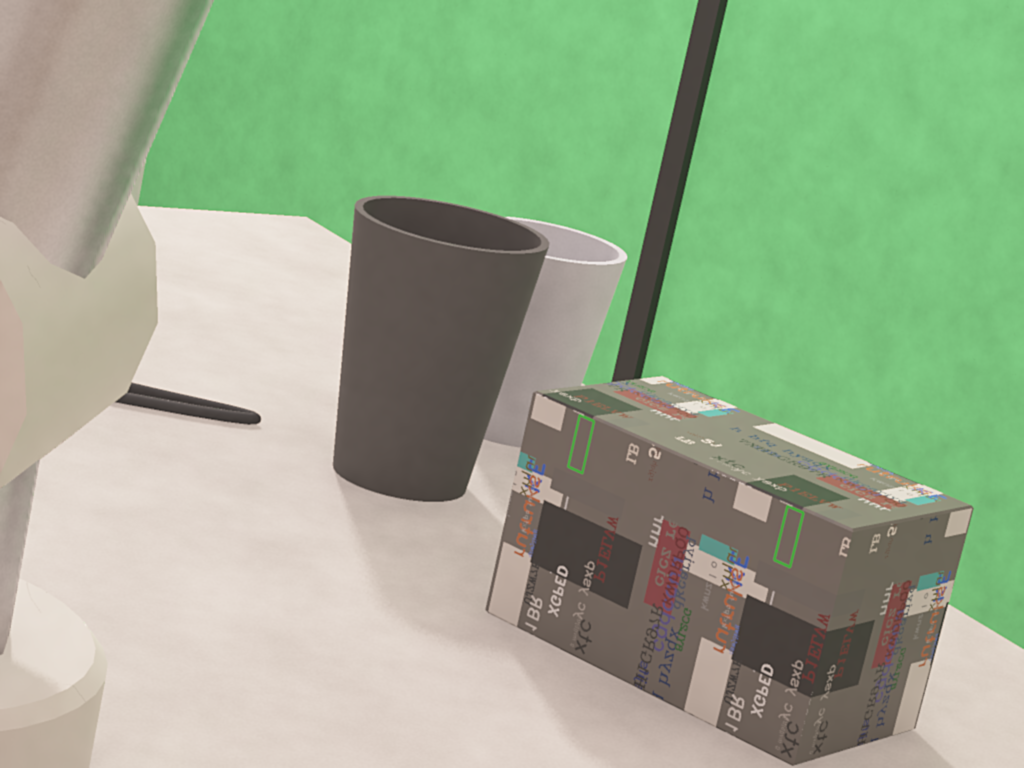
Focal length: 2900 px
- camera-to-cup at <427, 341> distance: 1053 millimeters
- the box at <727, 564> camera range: 911 millimeters
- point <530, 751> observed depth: 868 millimeters
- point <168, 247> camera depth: 1372 millimeters
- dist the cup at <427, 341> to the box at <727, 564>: 188 millimeters
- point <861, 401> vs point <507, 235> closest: Point <507, 235>
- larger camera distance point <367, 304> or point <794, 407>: Point <794, 407>
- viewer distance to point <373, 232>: 1052 millimeters
